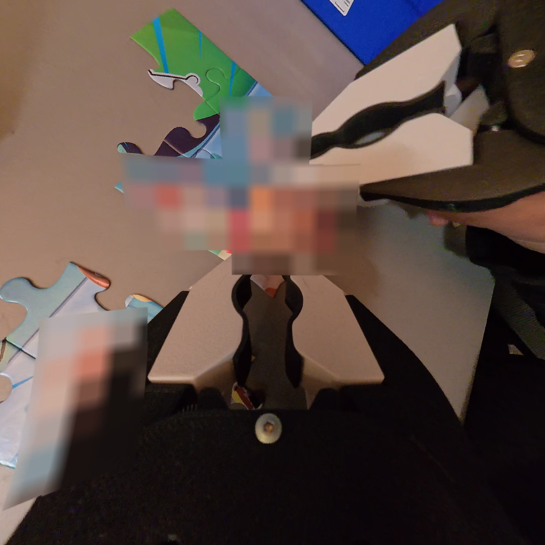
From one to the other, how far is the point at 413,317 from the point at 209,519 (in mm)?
198

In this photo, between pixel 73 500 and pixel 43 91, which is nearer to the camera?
pixel 73 500

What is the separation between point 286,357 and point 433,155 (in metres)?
0.099

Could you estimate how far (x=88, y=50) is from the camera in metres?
0.141

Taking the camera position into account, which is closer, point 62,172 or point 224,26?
point 62,172

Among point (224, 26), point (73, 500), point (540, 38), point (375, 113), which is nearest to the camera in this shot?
point (73, 500)

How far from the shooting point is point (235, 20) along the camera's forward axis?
17.9 centimetres

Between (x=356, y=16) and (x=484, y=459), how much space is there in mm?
368

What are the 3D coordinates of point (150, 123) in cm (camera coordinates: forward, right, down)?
(14.7, -7.9, -9.6)

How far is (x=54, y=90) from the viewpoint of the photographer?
0.132 meters

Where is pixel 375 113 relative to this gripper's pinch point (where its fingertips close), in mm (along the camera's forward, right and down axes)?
(-43, 50, -62)

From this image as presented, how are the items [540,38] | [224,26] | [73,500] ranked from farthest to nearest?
[224,26] > [540,38] > [73,500]

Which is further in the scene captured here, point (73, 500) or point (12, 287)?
point (12, 287)

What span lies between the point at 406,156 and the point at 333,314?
0.075 metres

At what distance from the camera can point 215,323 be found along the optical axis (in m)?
0.081

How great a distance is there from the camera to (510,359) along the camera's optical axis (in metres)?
0.216

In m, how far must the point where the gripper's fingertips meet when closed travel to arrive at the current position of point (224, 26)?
0.180

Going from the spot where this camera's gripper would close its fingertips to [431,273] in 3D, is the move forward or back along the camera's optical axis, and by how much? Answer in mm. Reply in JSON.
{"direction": "forward", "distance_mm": 52}

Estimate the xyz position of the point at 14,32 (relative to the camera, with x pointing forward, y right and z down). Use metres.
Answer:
(0.130, -0.147, -0.137)

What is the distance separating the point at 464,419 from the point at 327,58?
13.13 inches

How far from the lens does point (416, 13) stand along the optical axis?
17.0cm

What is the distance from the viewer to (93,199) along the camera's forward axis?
0.130 meters

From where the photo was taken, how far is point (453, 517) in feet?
0.128

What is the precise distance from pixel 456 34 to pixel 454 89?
0.75 inches

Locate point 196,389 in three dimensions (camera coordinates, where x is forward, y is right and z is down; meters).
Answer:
(0.063, -0.021, 0.032)

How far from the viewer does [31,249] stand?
11.8cm

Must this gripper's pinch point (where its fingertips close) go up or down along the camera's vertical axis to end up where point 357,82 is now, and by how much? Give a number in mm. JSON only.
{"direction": "up", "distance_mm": 79}
